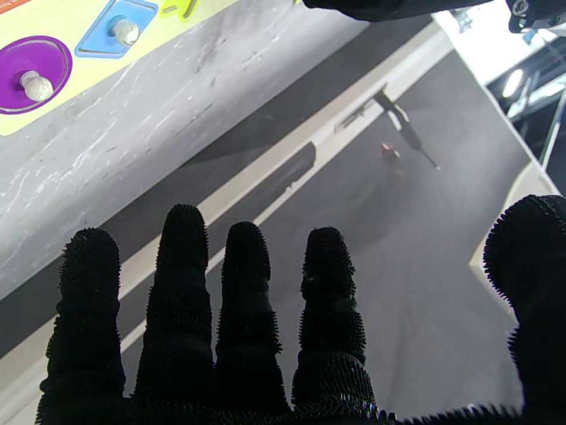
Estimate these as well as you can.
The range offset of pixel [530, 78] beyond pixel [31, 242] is 337.8 cm.
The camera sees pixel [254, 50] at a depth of 39.0 cm.
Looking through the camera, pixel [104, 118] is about 24.5 cm away.
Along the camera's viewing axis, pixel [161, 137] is 38.0 cm out.
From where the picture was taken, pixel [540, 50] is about 355.5 cm away.
